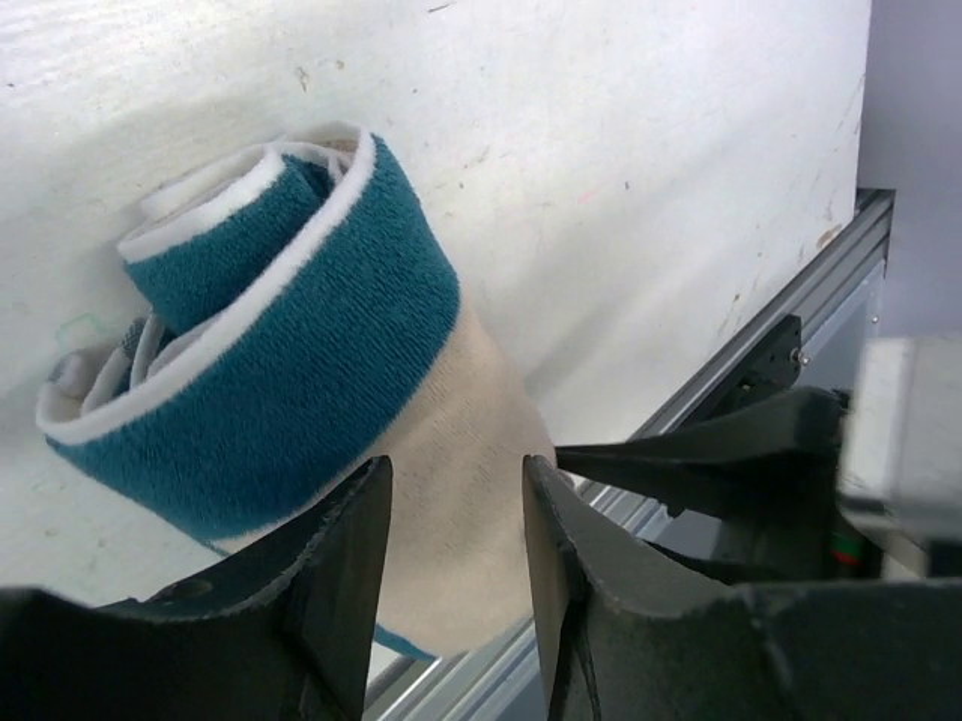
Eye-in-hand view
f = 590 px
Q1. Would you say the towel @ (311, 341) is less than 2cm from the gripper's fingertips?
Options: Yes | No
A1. No

